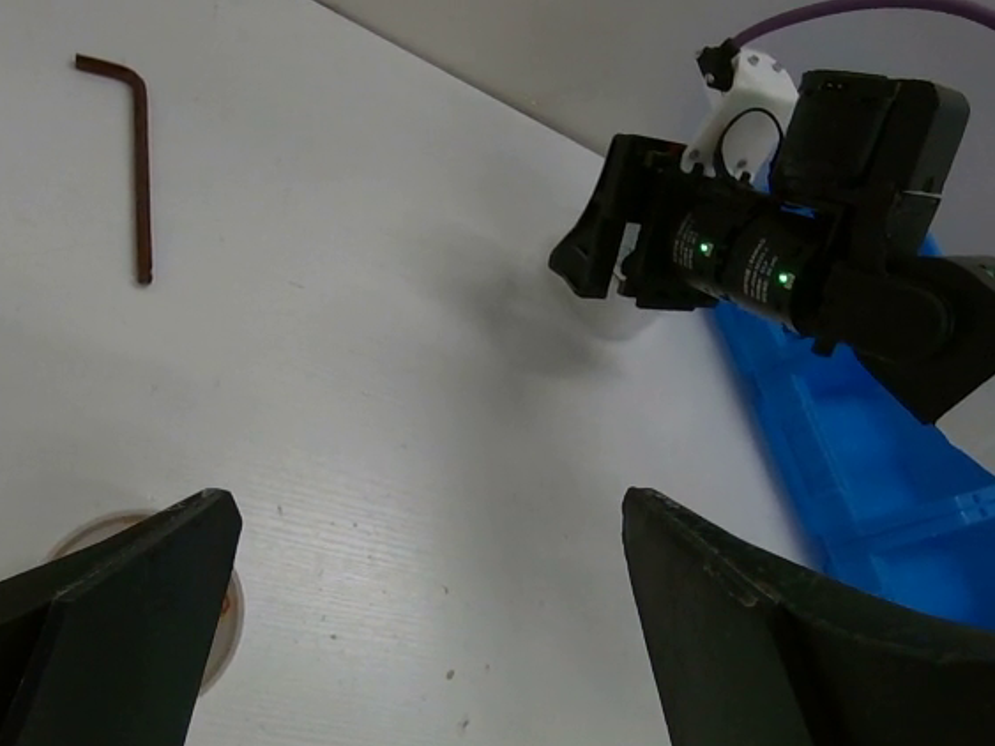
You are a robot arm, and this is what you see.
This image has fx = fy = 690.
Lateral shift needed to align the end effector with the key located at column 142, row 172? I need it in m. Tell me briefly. Probably 0.177 m to the left.
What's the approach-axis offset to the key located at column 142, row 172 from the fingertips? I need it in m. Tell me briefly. 0.293 m ahead.
